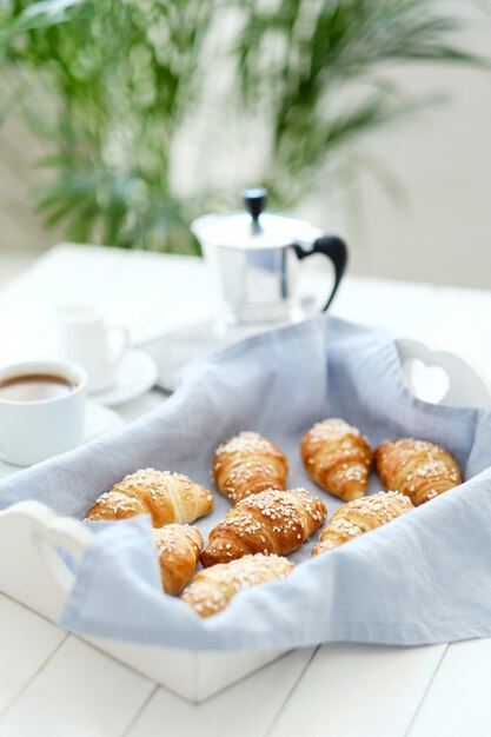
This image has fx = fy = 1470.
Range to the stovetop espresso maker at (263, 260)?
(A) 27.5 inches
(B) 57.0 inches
B
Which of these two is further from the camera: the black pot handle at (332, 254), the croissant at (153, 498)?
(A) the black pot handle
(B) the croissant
A
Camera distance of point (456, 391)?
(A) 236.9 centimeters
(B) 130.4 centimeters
B
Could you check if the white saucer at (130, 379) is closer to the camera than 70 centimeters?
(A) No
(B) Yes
A
